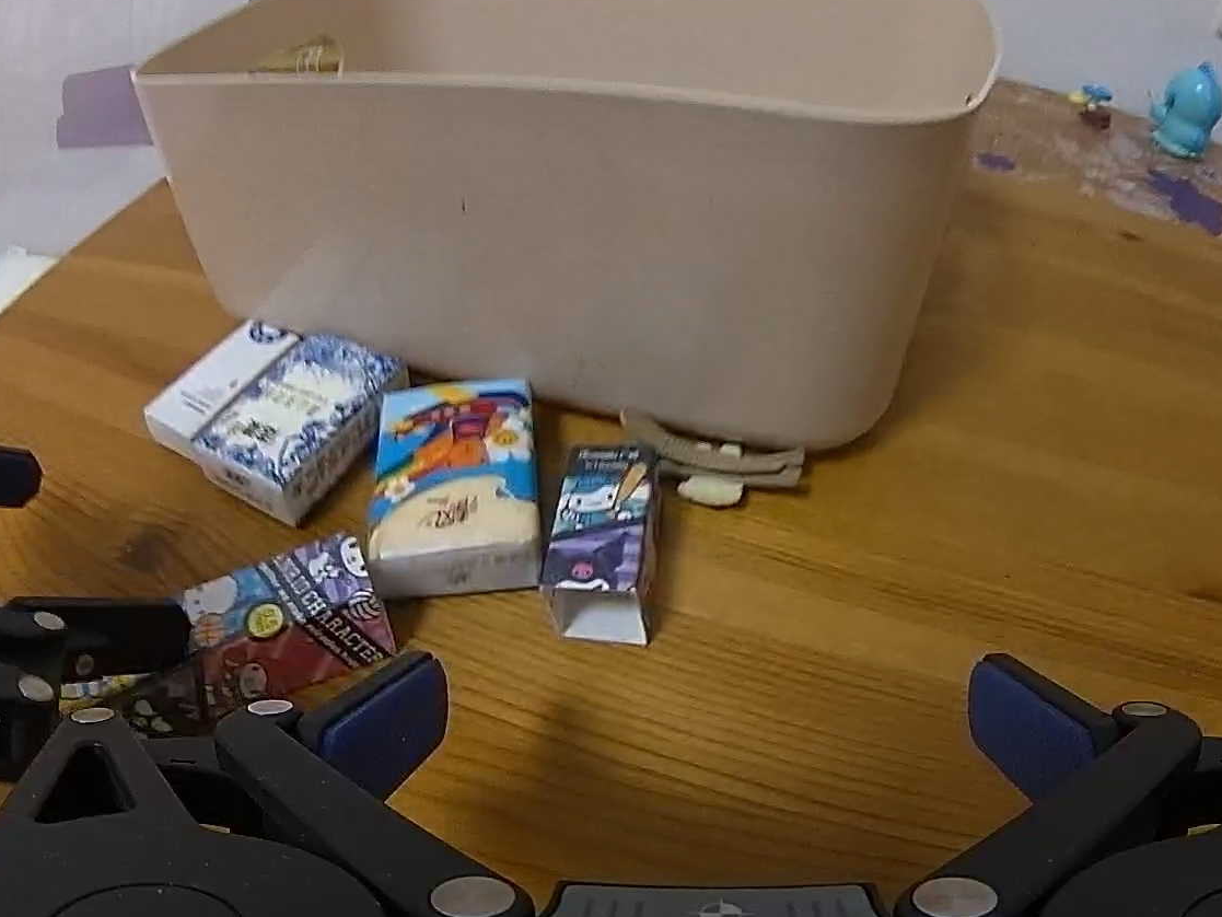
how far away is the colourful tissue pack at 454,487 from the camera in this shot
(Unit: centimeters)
21

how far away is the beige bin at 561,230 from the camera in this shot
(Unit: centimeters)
20

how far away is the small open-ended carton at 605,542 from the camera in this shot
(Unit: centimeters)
20

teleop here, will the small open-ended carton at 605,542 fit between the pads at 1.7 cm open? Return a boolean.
False

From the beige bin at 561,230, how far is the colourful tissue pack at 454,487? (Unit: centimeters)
7

